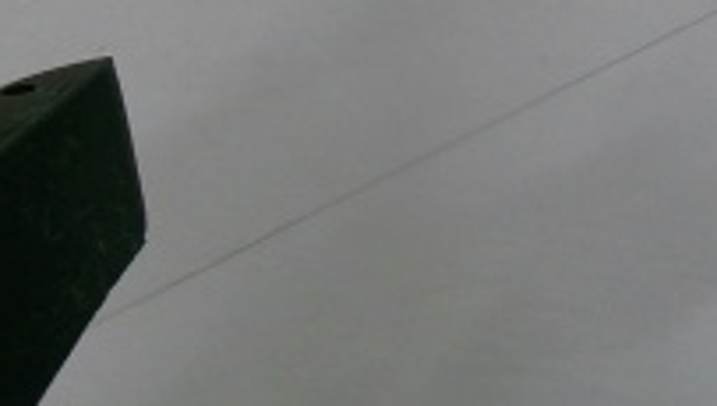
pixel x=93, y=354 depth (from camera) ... 17.2 centimeters
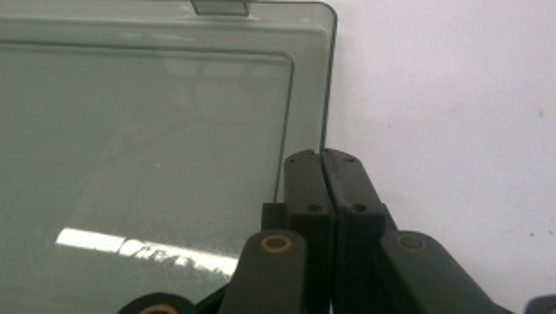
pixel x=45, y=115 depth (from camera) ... 14.1 centimeters
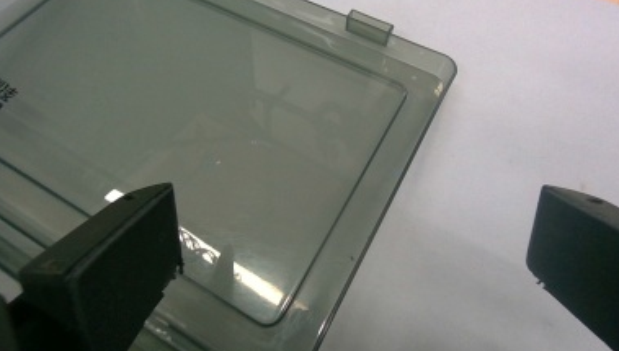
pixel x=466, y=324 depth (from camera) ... 12.4 centimeters
